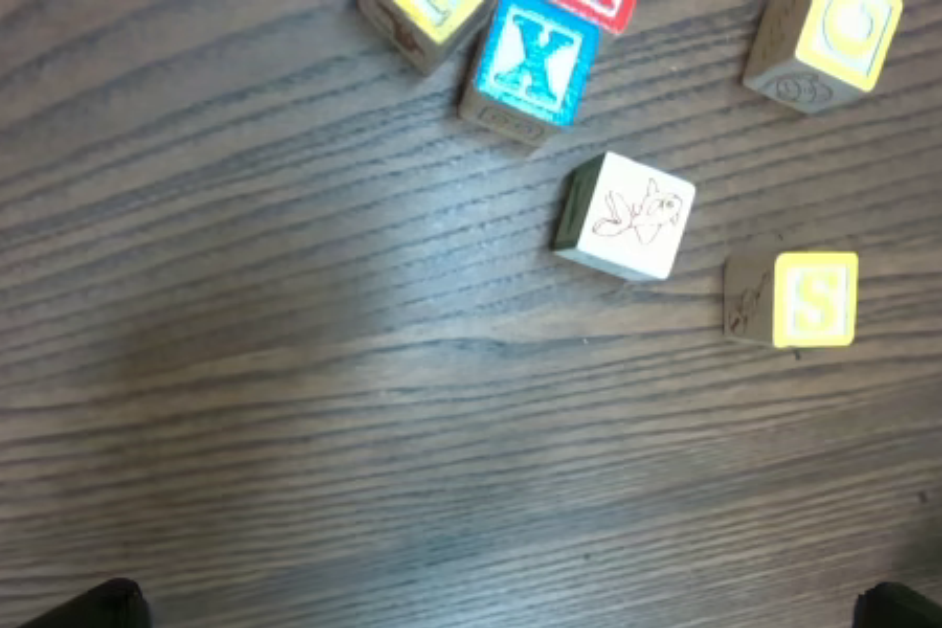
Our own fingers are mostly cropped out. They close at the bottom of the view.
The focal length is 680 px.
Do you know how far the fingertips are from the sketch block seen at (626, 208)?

5.5 inches

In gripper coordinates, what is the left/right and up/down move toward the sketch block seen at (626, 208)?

right 1.6 inches / up 1.1 inches

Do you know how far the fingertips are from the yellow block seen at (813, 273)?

6.7 inches

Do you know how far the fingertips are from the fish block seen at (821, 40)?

8.0 inches

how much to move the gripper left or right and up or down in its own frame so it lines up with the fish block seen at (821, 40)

right 4.0 inches / up 2.9 inches

